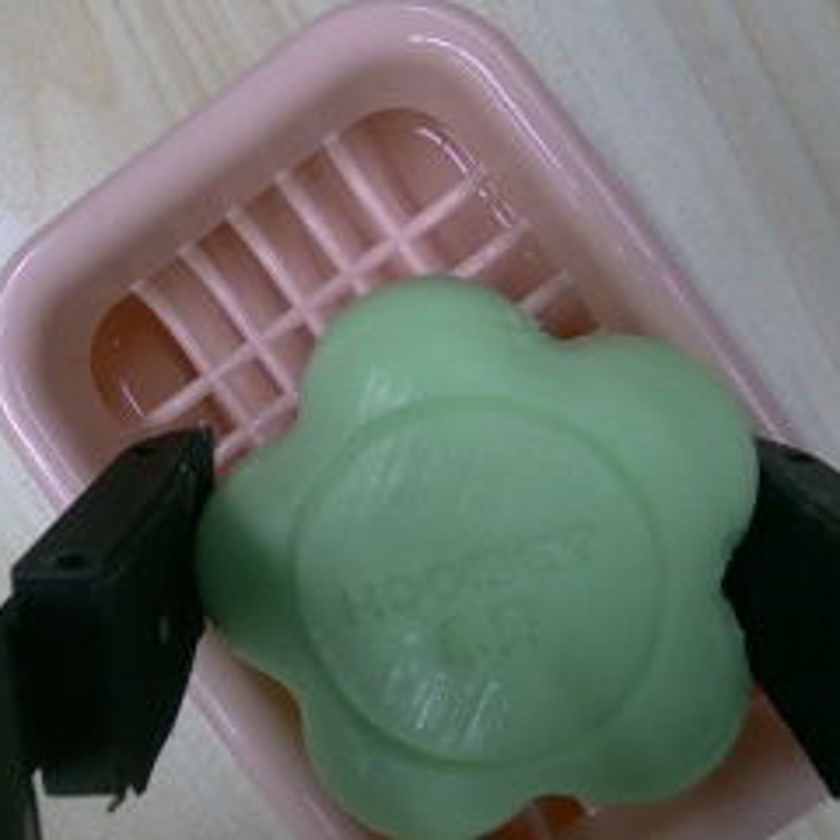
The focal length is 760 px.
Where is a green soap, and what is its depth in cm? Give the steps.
Location: (470, 540)
Endpoints: (201, 556), (726, 556)
Apparent span = 726 - 201 = 525 px
Actual span: about 5.1 cm
Depth = focal length * actual span / apparent span = 760 * 5.1 / 525 = 7.4 cm
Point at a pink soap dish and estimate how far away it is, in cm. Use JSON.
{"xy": [386, 162], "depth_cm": 11.4}
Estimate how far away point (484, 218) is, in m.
0.112
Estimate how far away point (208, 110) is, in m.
0.100
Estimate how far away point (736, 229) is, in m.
0.129
